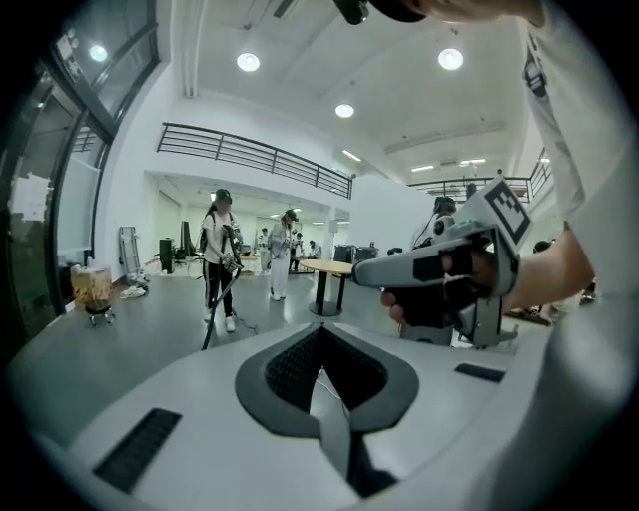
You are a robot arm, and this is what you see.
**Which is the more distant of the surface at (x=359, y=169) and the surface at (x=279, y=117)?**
the surface at (x=359, y=169)

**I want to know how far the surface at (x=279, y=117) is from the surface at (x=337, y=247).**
4.58 m

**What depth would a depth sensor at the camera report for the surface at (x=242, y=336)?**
1.44 m

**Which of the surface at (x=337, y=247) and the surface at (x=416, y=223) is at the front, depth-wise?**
the surface at (x=416, y=223)

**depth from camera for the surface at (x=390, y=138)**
5.04 m

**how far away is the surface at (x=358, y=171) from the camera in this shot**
7.47 m

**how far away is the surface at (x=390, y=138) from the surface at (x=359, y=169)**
2.56 m

